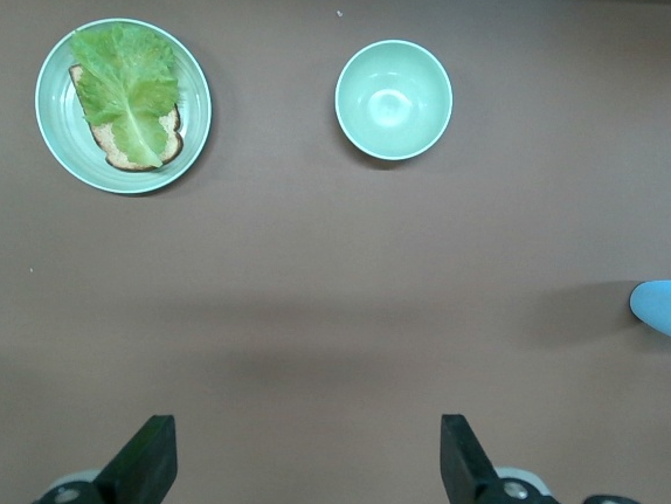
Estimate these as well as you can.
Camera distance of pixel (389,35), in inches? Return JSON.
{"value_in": 22}
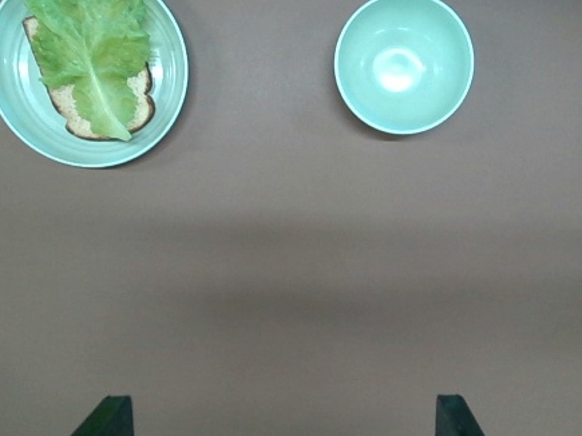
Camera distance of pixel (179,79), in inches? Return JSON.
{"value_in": 21}
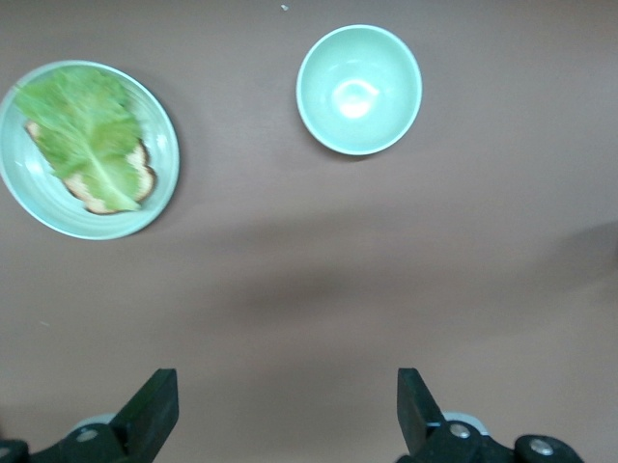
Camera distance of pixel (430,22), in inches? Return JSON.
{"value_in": 18}
